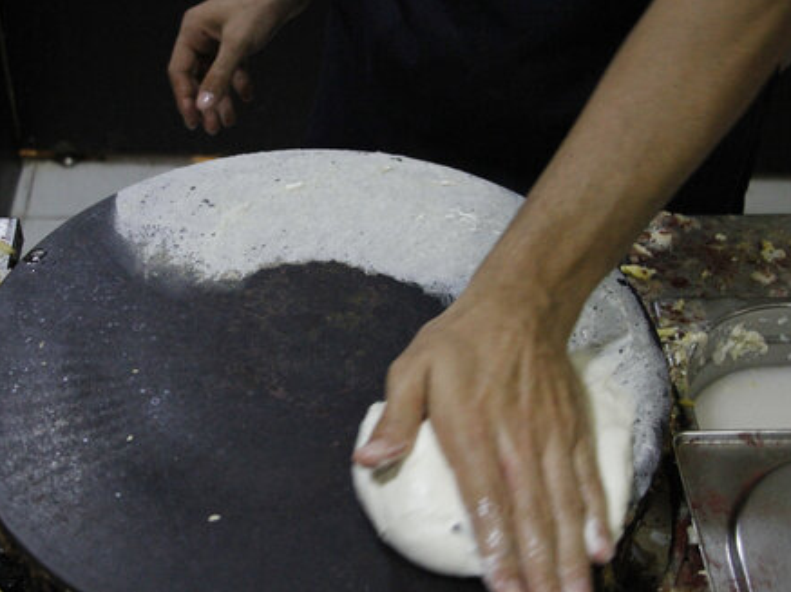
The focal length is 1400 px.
What's the 3D distance the round black griddle at 201,444 to pixel 122,218 (mm)?
The round black griddle at 201,444 and pixel 122,218 sit about 243 mm from each other.

What distance separates the white dough at 437,496 from the camera (mm)?
Relative to the camera, the white dough at 437,496 sits at a depth of 829 mm.

Between the white dough at 437,496 and pixel 384,254, how far is it (mm)?
A straight line from pixel 384,254 to the white dough at 437,496 would be 276 mm long.

